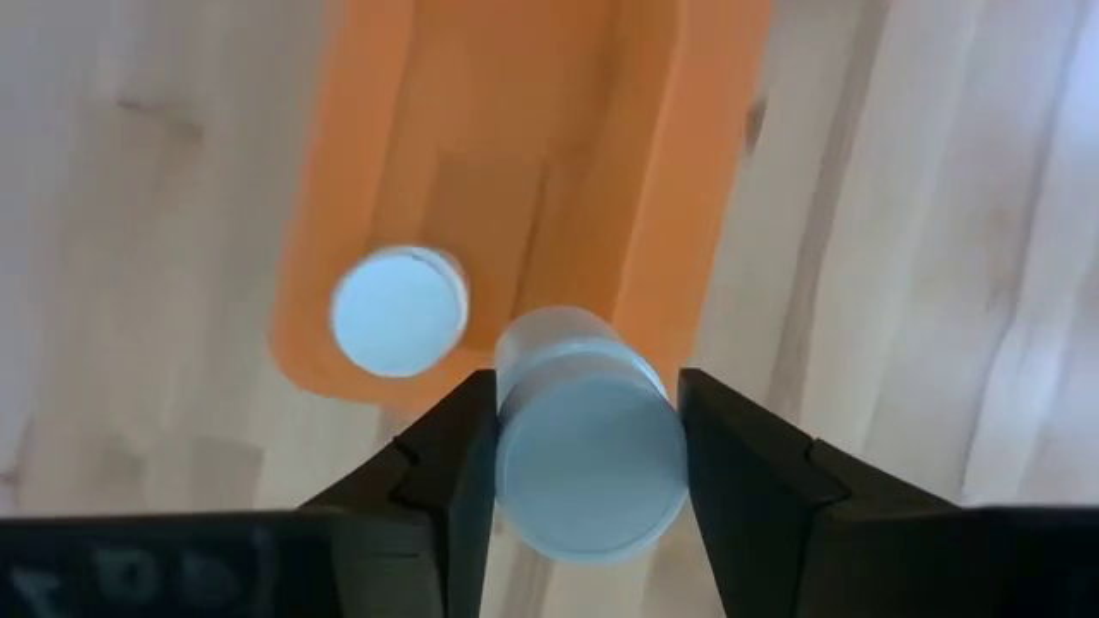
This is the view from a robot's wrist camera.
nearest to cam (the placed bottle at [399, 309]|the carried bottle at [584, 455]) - the carried bottle
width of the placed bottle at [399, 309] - 3.7 cm
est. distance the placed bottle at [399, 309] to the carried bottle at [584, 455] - 8.4 cm
